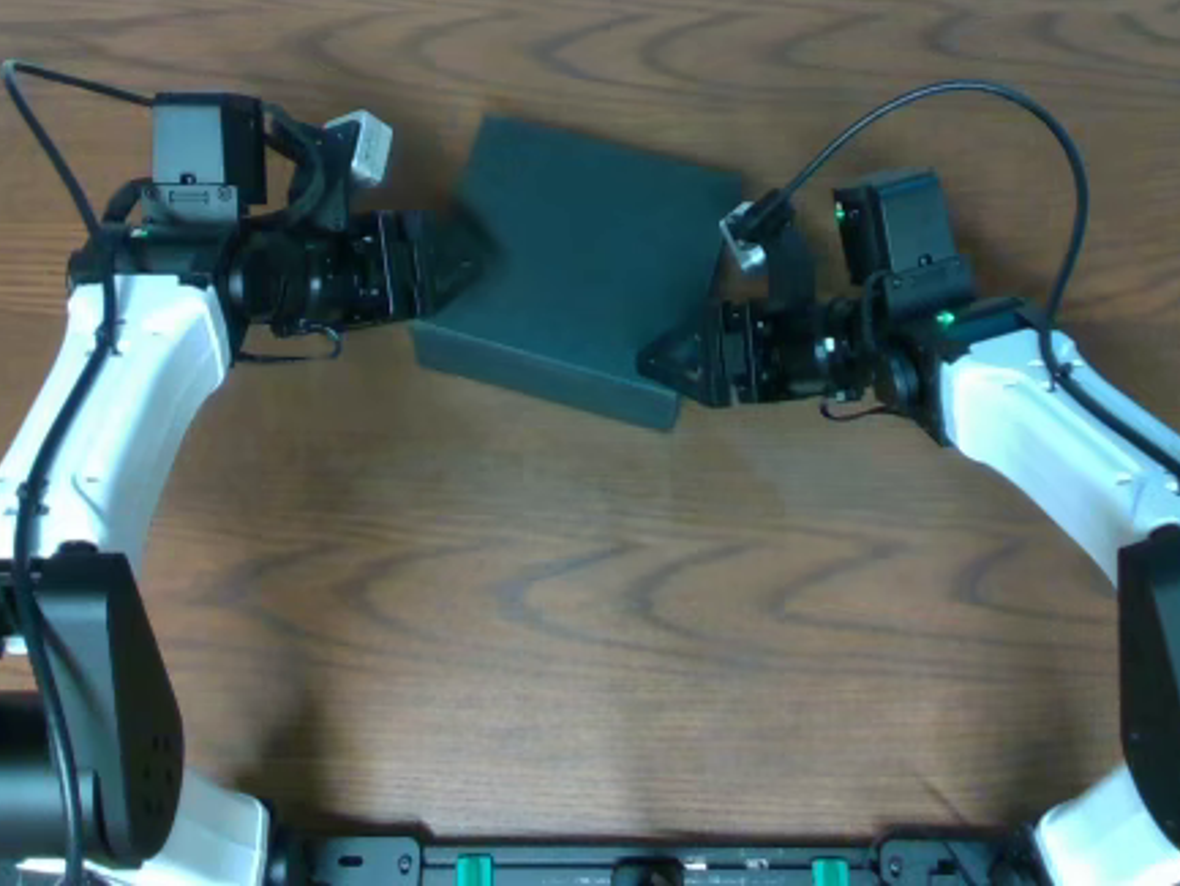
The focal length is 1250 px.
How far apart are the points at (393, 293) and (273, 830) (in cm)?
31.3
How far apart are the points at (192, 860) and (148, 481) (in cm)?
19.8
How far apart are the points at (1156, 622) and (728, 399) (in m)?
0.358
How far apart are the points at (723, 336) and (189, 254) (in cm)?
32.0
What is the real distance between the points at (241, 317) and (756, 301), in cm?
30.3
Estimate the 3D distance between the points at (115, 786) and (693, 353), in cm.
51.5
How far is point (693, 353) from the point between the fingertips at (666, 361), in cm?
2.9
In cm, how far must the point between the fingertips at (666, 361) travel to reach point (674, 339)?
5.3
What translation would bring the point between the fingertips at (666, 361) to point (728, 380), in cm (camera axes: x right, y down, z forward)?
3.6, 1.4, -7.2
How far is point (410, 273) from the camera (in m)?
0.748
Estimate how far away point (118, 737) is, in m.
0.439
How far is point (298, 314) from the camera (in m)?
0.725
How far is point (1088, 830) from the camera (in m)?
0.620
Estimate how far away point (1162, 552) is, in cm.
45.8
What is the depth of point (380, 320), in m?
0.738
